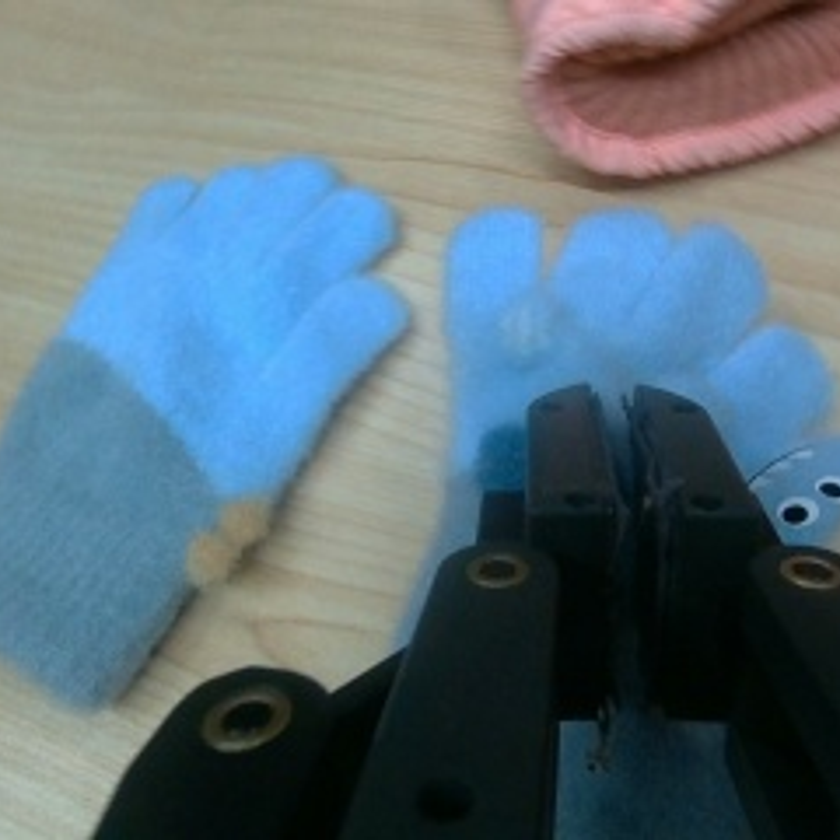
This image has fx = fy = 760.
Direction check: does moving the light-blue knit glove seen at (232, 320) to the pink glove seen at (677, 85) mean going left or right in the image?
right

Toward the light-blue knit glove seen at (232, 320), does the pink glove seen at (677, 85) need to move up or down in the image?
down

